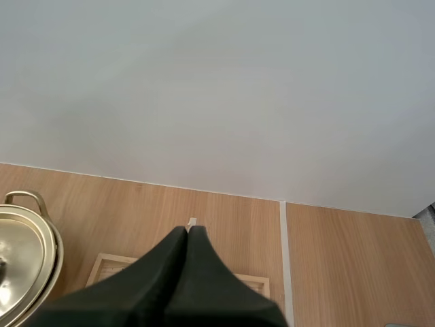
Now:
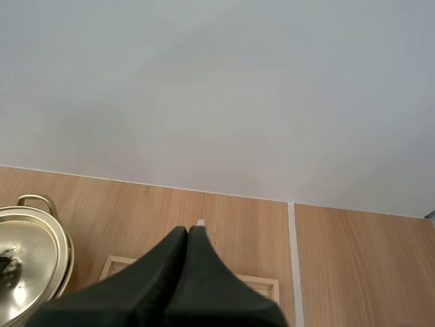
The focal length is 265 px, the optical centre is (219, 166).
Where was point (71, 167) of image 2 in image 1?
[61, 163]
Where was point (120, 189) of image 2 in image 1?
[112, 186]
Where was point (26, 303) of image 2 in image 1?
[11, 303]
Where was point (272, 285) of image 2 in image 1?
[262, 284]
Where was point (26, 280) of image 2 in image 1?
[10, 279]
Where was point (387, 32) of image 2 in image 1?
[379, 34]
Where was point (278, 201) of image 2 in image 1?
[270, 200]
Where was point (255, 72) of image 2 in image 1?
[248, 71]
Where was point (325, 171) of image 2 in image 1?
[316, 170]
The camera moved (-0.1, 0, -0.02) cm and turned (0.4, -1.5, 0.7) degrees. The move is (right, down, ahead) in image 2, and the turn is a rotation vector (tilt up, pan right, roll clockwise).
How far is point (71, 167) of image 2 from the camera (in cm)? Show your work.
Match in image 1: (61, 163)
Lens distortion: small
With the camera's turn undone = (61, 163) rotated by (-0.4, 1.5, -0.7) degrees = (70, 167)
Disparity in x = 70 − 71 = -1 px, too small to triangulate
Estimated depth ≈ 49.2 cm
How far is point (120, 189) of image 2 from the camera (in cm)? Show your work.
Match in image 1: (112, 186)
Lens distortion: small
With the camera's turn undone = (112, 186) rotated by (-0.4, 1.5, -0.7) degrees = (120, 189)
Disparity in x = 120 − 120 = 0 px, too small to triangulate
Estimated depth ≈ 50.0 cm
